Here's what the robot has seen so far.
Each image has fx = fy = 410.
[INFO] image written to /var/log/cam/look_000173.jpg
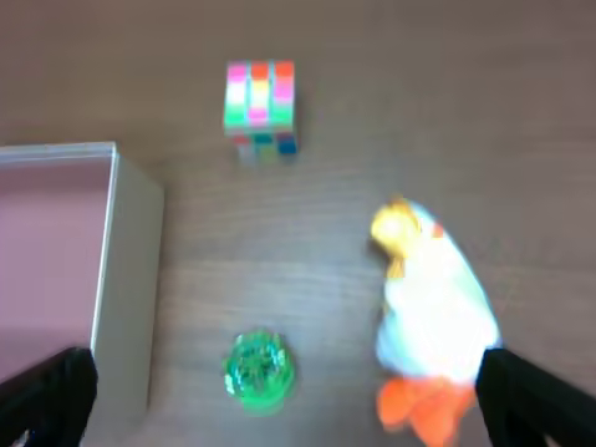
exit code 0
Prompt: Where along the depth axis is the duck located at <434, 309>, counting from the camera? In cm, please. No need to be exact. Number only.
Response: 27

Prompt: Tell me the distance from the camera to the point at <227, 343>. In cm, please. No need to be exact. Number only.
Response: 33

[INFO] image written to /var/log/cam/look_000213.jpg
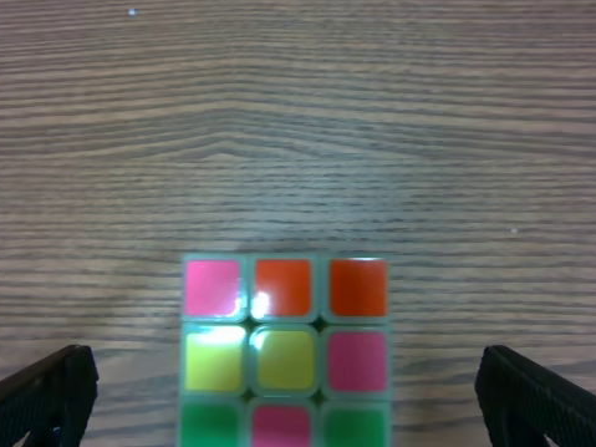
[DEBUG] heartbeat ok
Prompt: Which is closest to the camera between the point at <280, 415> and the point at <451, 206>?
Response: point at <280, 415>

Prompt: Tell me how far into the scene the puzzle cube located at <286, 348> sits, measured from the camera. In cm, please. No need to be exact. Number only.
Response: 10

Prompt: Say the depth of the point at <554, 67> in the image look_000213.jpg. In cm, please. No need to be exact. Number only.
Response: 17

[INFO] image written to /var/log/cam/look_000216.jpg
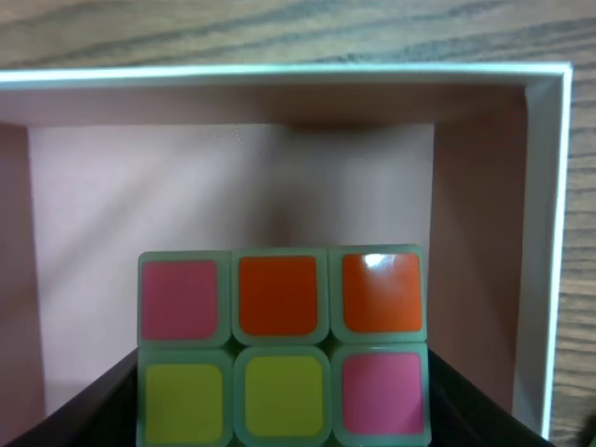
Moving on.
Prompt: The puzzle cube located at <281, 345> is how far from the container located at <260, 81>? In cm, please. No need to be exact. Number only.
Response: 6

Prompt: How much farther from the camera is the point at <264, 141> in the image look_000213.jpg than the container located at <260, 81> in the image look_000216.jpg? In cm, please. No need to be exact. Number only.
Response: 7

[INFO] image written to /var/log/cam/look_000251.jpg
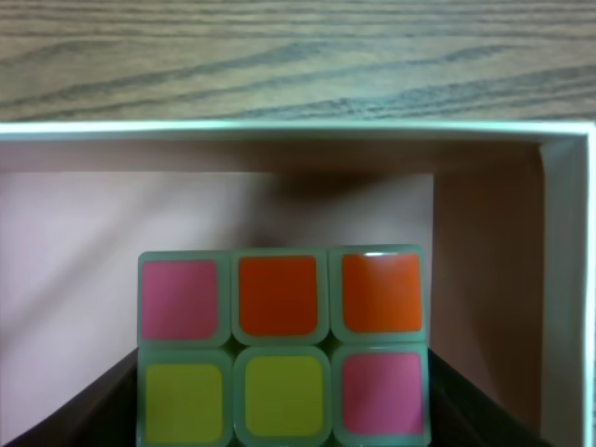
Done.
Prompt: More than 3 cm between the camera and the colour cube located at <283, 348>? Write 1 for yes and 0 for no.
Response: 1

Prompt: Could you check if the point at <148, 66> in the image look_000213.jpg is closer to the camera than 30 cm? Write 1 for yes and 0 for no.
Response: 1

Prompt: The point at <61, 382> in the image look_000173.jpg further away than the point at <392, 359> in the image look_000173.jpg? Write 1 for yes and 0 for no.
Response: 0

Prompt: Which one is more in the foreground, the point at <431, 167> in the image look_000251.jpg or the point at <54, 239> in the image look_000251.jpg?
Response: point at <431, 167> in the image look_000251.jpg

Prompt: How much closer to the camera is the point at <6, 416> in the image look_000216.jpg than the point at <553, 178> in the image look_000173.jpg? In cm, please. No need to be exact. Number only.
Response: 18

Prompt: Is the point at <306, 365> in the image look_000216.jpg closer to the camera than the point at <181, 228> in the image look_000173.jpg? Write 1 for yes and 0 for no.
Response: 1

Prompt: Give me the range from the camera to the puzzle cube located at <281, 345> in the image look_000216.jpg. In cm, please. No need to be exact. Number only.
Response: 7

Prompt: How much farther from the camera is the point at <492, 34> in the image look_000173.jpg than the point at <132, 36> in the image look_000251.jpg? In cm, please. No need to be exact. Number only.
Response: 22

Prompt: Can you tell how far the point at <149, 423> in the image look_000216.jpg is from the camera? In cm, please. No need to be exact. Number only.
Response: 7

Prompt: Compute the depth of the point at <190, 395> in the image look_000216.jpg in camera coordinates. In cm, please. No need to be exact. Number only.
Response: 7

